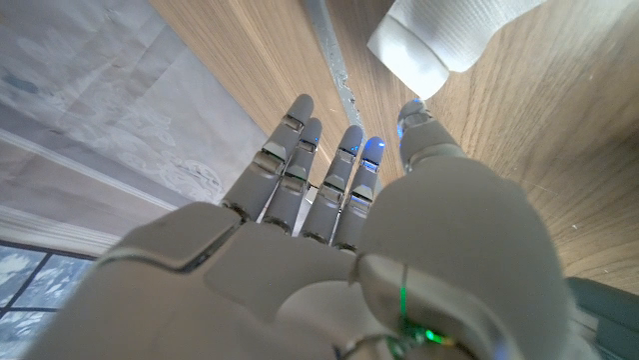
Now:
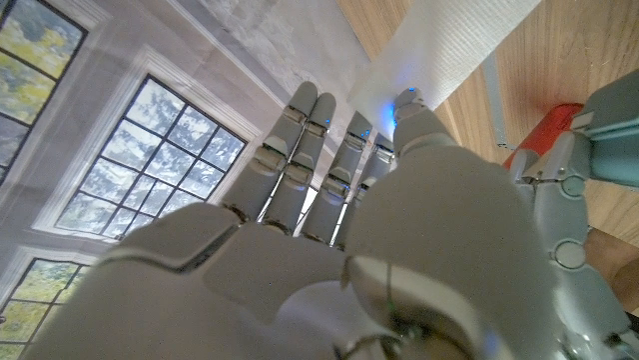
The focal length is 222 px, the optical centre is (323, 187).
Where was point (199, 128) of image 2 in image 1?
[3, 269]
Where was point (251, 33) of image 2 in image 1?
[103, 131]
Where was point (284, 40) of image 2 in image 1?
[158, 132]
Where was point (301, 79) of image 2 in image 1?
[186, 170]
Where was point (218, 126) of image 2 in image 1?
[47, 255]
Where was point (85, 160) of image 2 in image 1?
out of view
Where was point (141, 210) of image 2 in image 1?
out of view
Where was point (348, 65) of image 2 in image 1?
[245, 146]
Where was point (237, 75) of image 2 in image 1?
[81, 184]
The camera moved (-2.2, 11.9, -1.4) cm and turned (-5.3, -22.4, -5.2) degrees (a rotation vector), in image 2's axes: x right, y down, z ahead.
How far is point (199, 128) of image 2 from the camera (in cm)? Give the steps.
Match in image 1: (3, 269)
Lens distortion: small, but non-square pixels can throw off triangulation
Depth by eye ≈ 37.7 cm
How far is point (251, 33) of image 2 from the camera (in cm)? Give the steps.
Match in image 1: (103, 131)
Lens distortion: small, but non-square pixels can throw off triangulation
Depth by eye ≈ 36.3 cm
